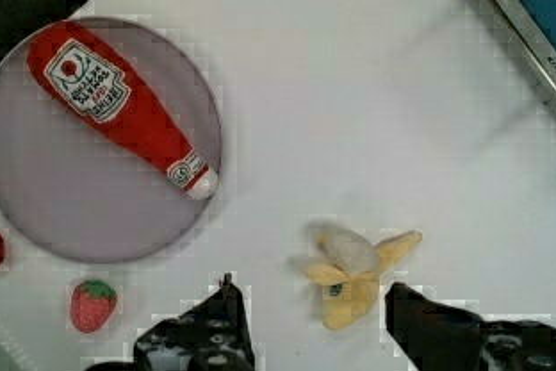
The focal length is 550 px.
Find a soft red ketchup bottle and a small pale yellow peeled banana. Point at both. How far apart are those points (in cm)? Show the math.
Soft red ketchup bottle: pixel (118, 102), depth ≈ 52.5 cm
Small pale yellow peeled banana: pixel (351, 272), depth ≈ 56.8 cm
Difference across the image ≈ 28.7 cm
Depth difference = 56.8 - 52.5 = 4.3 cm
Straight-line distance = sqrt(difference across the image^2 + depth difference^2) = sqrt(28.7^2 + 4.3^2) = 29.0 cm
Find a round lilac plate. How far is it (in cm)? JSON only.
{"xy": [47, 195], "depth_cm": 58.2}
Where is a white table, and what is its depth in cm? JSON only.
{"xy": [392, 107], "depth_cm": 59.4}
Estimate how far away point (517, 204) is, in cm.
59.9
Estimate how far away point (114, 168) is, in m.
0.585
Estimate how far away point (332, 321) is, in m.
0.585
